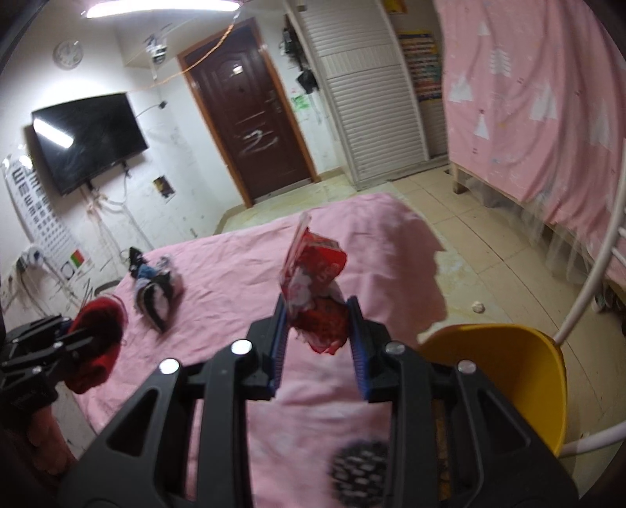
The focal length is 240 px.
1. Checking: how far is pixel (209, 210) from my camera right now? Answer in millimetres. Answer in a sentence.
Measured from the camera, pixel (209, 210) is 2374mm away.
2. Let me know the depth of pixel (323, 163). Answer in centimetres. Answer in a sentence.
Pixel (323, 163) sits 258.1cm from the camera.
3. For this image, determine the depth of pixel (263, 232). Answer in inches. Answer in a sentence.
From the viewpoint of this photo, pixel (263, 232) is 13.6in away.
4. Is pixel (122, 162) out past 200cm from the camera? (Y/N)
N
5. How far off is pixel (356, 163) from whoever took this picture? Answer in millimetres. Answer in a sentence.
The depth of pixel (356, 163) is 1985mm.
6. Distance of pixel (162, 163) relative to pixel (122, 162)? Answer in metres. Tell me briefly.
Straight-line distance, pixel (122, 162) to pixel (162, 163): 0.539m.
